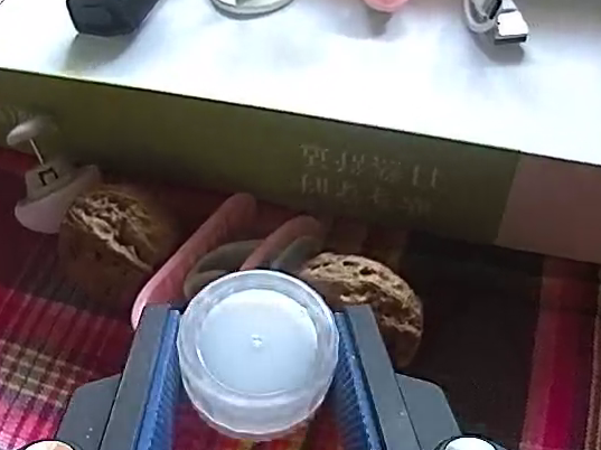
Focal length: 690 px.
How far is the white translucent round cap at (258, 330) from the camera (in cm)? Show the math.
Physical size ≈ 2.9 cm
Edge pixels: (258, 270), (258, 440)
Size in pixels = 440 - 270 = 170 px
Distance = focal length * physical size / size in pixels = 690 * 2.9 / 170 = 11.8 cm
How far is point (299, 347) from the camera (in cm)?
11.0
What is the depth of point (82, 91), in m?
0.174
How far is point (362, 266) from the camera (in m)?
0.144
